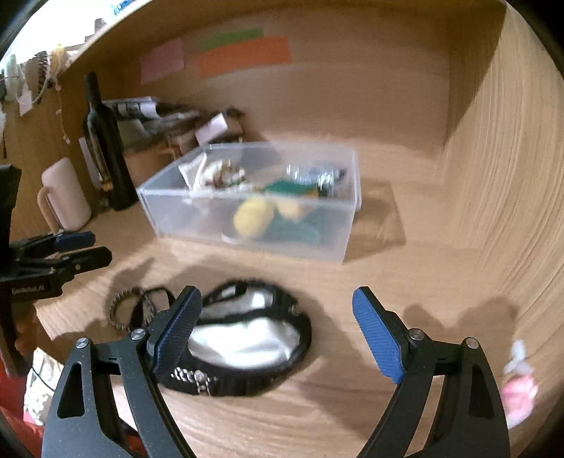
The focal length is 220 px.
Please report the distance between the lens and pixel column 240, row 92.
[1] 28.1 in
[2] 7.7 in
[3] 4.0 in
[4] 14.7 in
4
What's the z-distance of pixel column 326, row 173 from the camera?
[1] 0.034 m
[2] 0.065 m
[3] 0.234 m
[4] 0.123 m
3
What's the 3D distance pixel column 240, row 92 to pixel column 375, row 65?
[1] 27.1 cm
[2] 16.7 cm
1
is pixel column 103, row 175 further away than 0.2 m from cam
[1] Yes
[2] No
1
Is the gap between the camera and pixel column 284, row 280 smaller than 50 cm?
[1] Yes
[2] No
1
